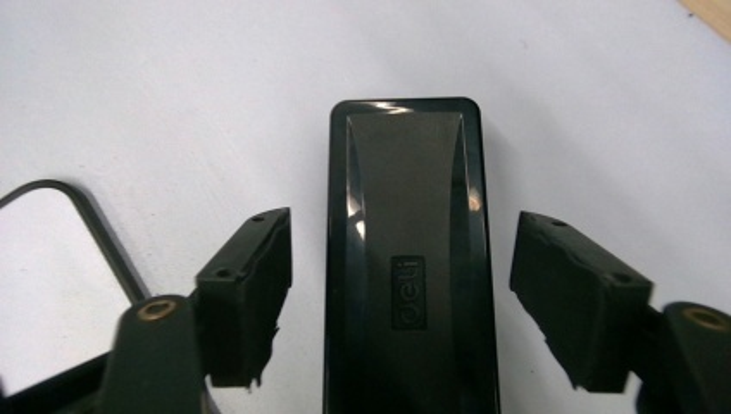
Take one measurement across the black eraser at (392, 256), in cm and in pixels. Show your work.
Physical span ≈ 4.8 cm
Edge pixels: (328, 256), (488, 256)
Span in pixels = 488 − 328 = 160 px
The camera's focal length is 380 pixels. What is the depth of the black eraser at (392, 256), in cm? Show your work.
Depth = focal length × physical span ÷ span in pixels = 380 × 4.8 ÷ 160 = 11.4 cm
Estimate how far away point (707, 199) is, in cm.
13.8
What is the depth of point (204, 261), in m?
0.141
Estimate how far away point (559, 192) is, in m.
0.141
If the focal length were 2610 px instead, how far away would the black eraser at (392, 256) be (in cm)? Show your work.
Depth = focal length × physical span ÷ span in pixels = 2610 × 4.8 ÷ 160 = 78.3 cm
